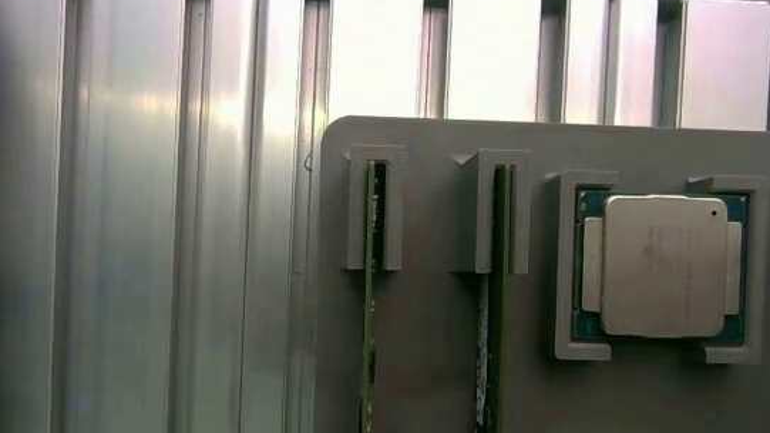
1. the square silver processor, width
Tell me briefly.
About 38 mm across.
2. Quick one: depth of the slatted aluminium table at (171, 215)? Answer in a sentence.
It's roughly 187 mm from the lens.
